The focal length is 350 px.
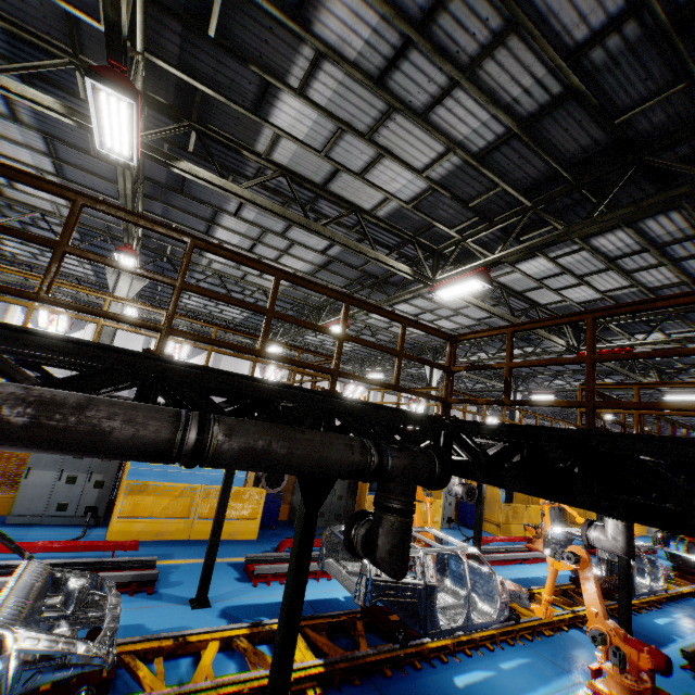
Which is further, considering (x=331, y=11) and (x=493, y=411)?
(x=493, y=411)

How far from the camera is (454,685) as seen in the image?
5742 mm

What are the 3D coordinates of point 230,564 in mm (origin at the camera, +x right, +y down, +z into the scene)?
(-2974, 5518, 8852)

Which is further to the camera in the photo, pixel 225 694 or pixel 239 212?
pixel 239 212

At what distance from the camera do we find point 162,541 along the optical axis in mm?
9555

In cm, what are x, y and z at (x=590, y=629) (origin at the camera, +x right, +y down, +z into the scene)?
(420, 488, 601)

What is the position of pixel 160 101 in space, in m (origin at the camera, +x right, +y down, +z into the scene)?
(-3.52, -4.62, 6.53)

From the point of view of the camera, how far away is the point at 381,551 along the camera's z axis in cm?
402

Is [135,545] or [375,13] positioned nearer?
[375,13]

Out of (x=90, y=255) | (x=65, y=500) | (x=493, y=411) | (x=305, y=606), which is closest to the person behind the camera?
(x=90, y=255)

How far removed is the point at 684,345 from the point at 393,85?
15911 millimetres

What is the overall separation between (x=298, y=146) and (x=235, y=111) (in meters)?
1.28

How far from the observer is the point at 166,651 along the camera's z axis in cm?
525

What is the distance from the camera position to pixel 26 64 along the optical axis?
5551 mm

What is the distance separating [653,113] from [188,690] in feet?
34.3

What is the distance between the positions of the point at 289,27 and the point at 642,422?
11.3 metres

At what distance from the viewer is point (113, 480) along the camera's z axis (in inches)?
403

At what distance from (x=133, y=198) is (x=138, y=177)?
1152mm

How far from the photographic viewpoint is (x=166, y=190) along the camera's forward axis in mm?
9375

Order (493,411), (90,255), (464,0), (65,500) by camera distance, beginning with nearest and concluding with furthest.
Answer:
(90,255) → (464,0) → (65,500) → (493,411)

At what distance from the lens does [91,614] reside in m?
4.88

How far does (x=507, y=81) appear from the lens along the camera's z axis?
5215mm

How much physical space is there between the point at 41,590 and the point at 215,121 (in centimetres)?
804
